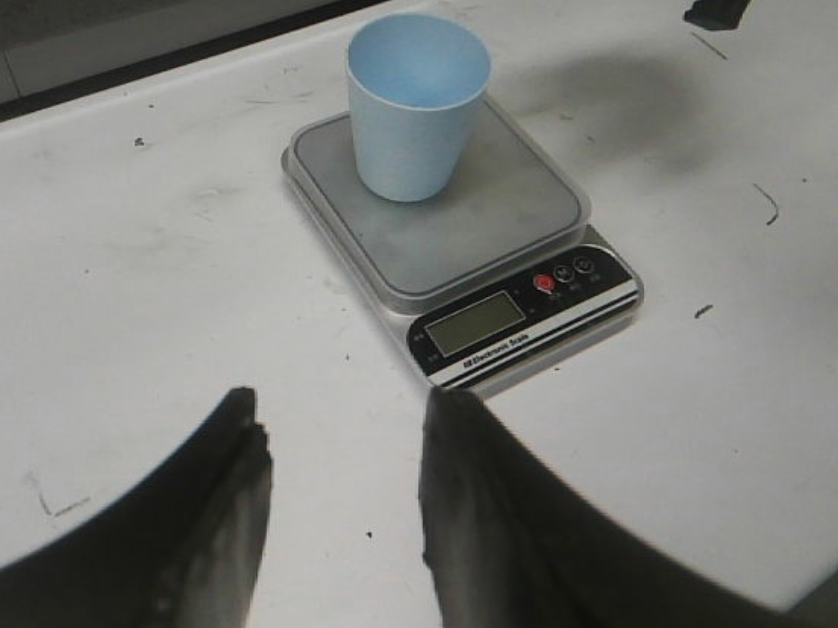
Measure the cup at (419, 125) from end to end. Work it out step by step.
Actual size: about 10.1 cm
Opposite edges: (419, 14), (419, 200)
Size in the image = 200 - 14 = 186 px
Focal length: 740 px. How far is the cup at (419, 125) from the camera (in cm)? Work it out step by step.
Distance from the camera = focal length * actual size / size in the image = 740 * 10.1 / 186 = 40.2 cm
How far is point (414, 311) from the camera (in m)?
0.406
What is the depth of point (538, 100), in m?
0.550
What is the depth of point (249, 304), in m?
0.433
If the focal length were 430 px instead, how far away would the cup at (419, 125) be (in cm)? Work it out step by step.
Distance from the camera = focal length * actual size / size in the image = 430 * 10.1 / 186 = 23.3 cm
